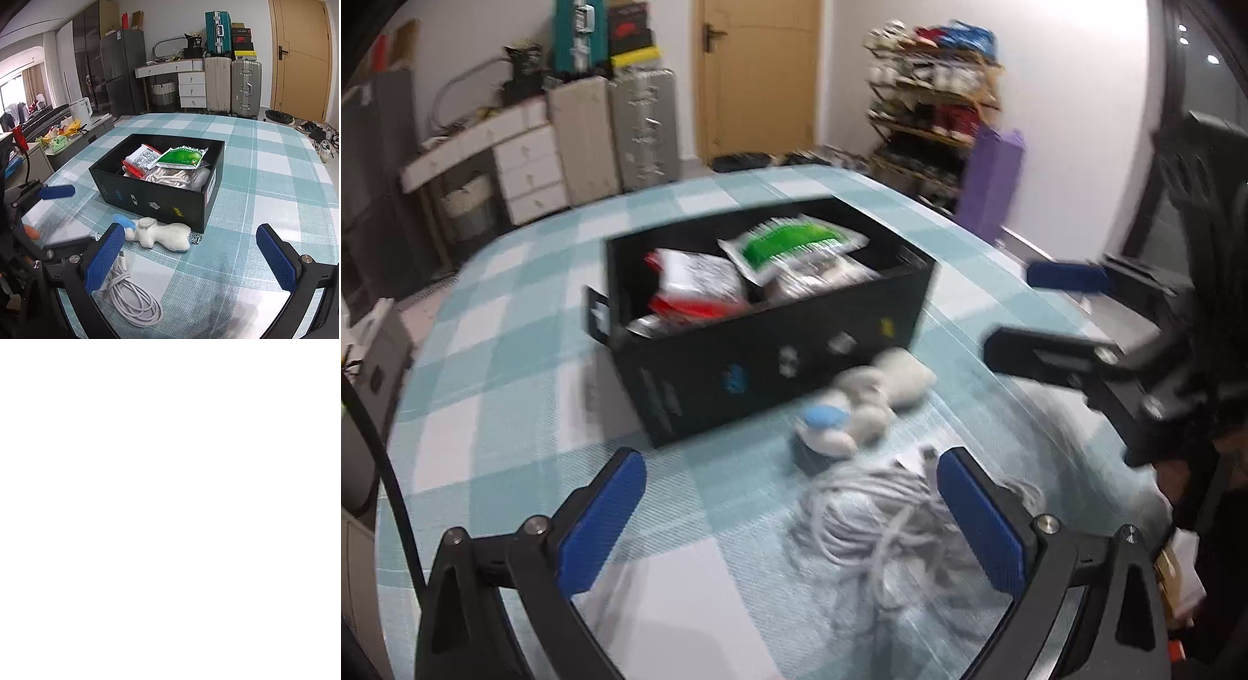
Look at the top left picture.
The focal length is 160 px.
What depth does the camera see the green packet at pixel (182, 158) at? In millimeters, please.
220 millimeters
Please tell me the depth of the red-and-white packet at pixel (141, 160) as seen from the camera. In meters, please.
0.249 meters
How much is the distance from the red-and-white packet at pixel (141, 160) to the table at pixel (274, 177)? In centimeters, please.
23.7 centimeters
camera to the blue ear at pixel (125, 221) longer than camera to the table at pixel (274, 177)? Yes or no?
No
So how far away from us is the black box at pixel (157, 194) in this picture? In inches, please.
7.0 inches
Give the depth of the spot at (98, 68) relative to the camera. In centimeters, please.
209.1 centimeters
